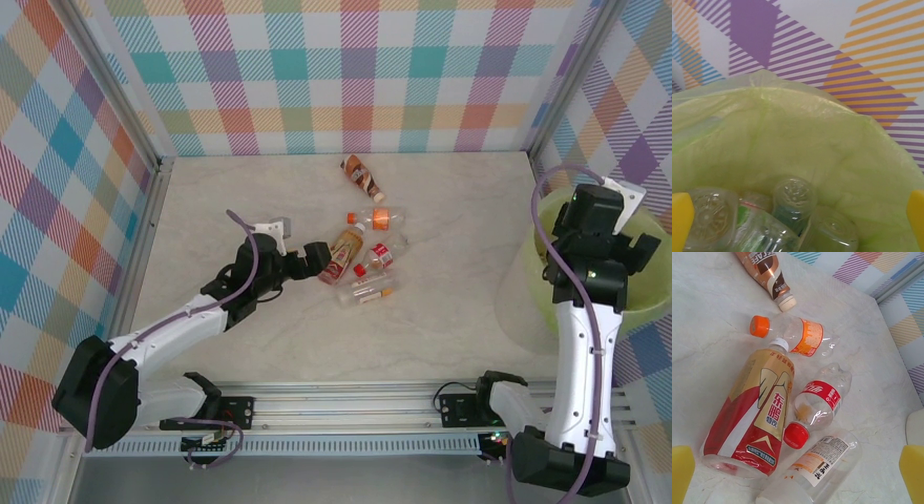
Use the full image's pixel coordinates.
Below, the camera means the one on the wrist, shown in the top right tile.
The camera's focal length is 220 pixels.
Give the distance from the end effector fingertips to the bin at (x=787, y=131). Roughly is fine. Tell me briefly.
My estimate: 16 cm.
